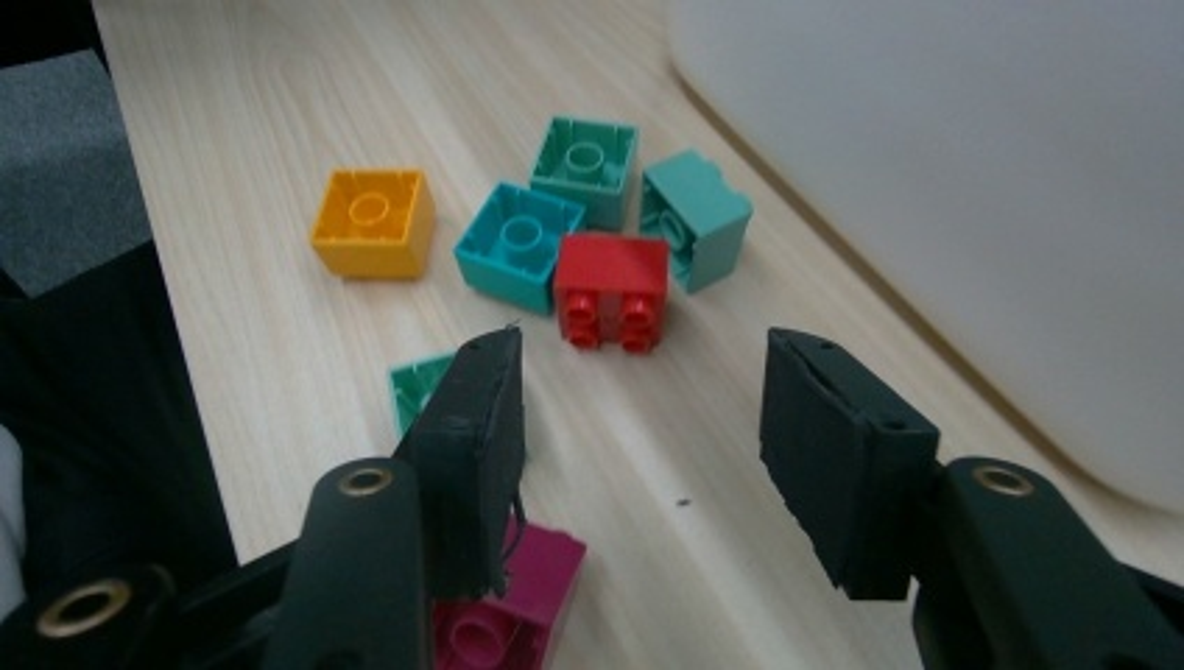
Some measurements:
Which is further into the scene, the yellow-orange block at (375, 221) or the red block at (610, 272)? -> the yellow-orange block
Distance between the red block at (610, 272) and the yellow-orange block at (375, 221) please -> 8.2 centimetres
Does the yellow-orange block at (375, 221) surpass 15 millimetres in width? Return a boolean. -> true
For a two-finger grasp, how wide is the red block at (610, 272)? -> 3.1 centimetres
